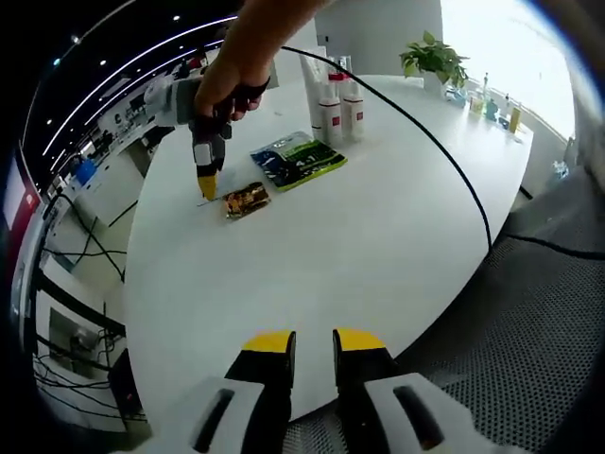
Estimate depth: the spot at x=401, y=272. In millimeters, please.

177 mm

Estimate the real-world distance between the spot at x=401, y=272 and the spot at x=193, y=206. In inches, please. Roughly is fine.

12 in

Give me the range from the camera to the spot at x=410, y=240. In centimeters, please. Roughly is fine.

20 cm

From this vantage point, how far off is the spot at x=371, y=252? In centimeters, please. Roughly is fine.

19 cm

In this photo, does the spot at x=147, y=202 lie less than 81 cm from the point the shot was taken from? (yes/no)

Yes

